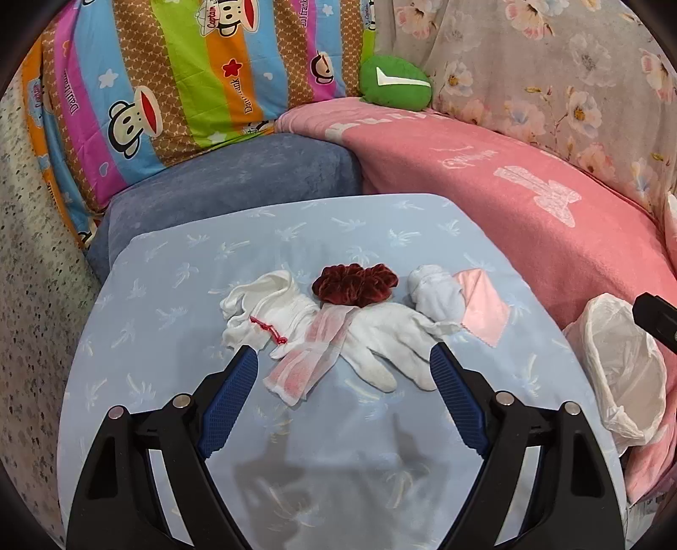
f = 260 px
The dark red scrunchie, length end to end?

Approximately 0.089 m

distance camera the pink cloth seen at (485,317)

Approximately 0.262 m

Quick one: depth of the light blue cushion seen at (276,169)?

Approximately 0.616 m

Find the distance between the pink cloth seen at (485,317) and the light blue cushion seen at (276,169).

Approximately 0.586 m

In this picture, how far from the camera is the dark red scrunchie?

Approximately 0.262 m

